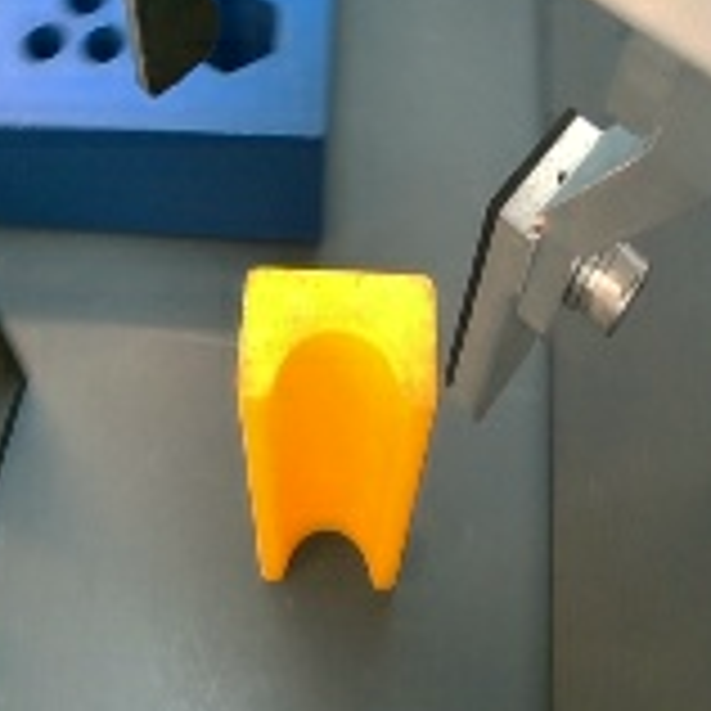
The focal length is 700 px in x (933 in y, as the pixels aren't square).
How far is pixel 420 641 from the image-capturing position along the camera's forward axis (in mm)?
244

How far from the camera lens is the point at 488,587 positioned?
253mm

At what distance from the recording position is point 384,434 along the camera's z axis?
0.616 feet

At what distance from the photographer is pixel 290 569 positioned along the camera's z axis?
25.1cm

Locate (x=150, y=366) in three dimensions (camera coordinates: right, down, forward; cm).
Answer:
(-8.4, 0.3, 28.1)

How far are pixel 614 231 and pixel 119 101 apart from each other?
22.2 centimetres

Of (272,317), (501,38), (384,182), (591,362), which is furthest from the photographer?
(501,38)

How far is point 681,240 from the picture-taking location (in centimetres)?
25.8

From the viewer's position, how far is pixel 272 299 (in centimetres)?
17.5

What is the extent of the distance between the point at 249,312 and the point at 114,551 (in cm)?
11.5

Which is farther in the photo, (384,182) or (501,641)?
(384,182)

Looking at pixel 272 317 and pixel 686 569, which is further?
pixel 686 569

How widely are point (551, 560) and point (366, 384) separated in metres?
0.111

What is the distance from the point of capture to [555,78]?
1.127 feet

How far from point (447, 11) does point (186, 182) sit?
0.563 feet

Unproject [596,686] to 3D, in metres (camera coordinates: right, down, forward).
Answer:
(0.072, 0.075, 0.222)

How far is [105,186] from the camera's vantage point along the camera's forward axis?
28.6 centimetres

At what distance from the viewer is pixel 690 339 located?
241mm

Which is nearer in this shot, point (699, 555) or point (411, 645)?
point (699, 555)

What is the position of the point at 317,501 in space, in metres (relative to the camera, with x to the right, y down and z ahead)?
(-0.013, 0.036, 0.233)

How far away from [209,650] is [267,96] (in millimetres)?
158

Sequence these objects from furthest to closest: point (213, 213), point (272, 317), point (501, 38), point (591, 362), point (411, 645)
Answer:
point (501, 38) → point (213, 213) → point (591, 362) → point (411, 645) → point (272, 317)

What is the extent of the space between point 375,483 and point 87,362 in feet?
0.451
